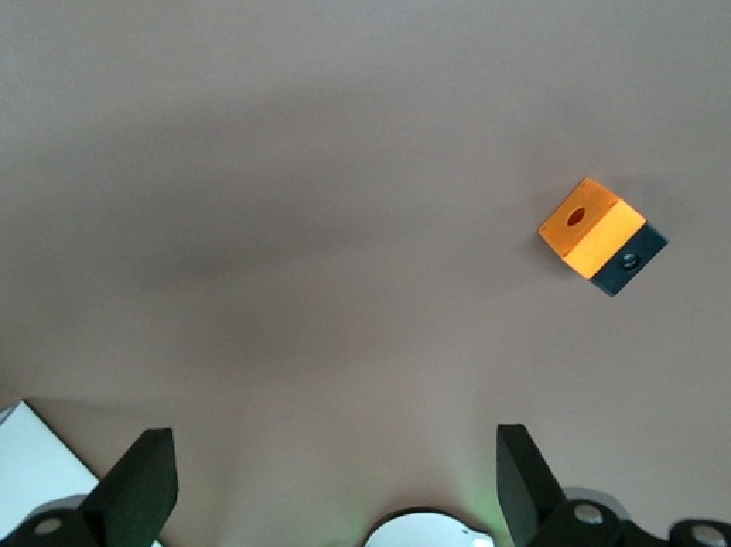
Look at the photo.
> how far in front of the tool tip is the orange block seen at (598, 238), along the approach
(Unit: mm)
Around 308 millimeters.
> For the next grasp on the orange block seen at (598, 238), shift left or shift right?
Right.
